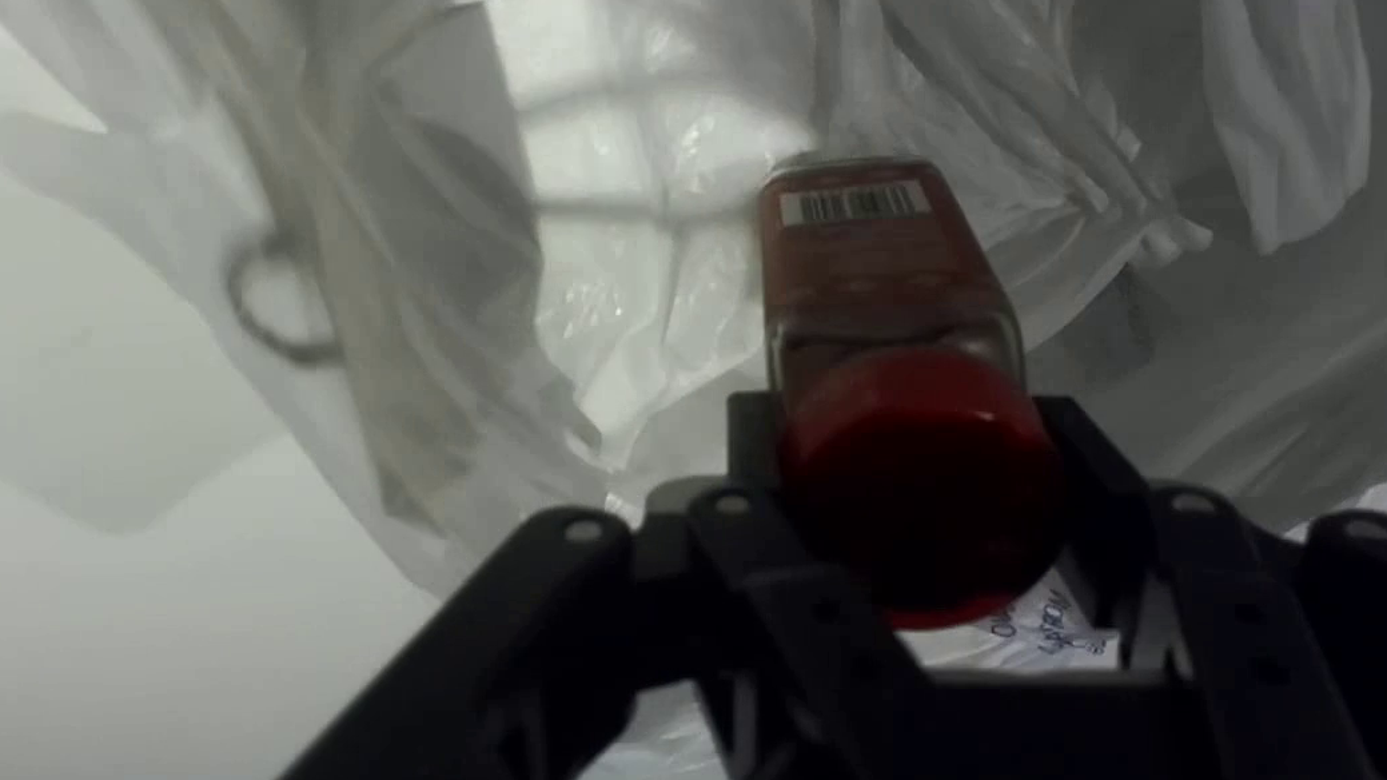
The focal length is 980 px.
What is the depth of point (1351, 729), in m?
0.08
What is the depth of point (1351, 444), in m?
0.26
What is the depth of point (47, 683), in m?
0.37
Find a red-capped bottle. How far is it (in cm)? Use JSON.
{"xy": [920, 460], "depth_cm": 13.7}
